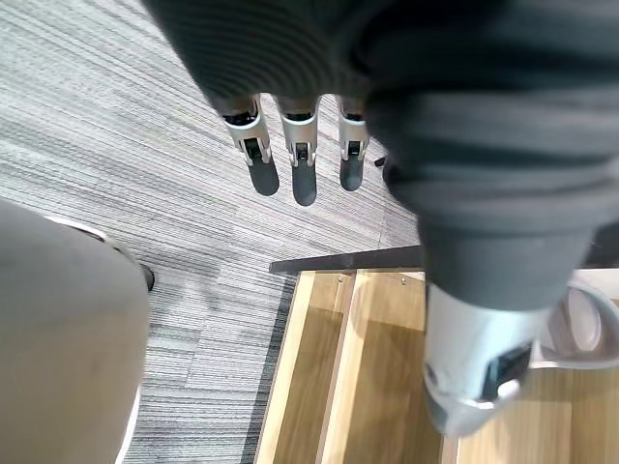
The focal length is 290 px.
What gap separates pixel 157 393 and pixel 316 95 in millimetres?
593

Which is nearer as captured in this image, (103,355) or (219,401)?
(103,355)

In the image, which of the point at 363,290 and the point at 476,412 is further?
the point at 363,290

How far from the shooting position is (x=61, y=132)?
1.538 feet

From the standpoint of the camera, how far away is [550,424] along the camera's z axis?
0.30 metres

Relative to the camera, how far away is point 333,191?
742mm

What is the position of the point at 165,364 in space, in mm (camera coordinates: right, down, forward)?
(-268, 221, 516)

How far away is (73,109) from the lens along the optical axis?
478mm

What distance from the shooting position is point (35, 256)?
5.65 inches

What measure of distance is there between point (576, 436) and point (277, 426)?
416 mm

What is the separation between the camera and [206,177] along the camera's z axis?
579 millimetres

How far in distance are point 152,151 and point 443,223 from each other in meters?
0.59

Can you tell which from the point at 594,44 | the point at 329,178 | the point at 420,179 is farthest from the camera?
the point at 329,178

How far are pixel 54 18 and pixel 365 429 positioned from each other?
0.78 metres

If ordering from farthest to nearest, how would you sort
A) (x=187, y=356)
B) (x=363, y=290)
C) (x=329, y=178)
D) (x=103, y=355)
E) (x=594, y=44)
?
(x=329, y=178)
(x=187, y=356)
(x=363, y=290)
(x=103, y=355)
(x=594, y=44)

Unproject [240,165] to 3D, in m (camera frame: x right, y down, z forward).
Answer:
(-0.164, -0.156, 0.619)

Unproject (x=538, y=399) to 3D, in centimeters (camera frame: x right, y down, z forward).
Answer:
(21.7, 15.8, 28.8)

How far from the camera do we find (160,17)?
6.2 cm

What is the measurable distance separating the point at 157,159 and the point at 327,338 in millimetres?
460

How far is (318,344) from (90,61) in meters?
0.63

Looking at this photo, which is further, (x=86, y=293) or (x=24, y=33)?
(x=24, y=33)

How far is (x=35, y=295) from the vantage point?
0.13 m

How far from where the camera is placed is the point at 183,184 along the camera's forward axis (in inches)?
21.89
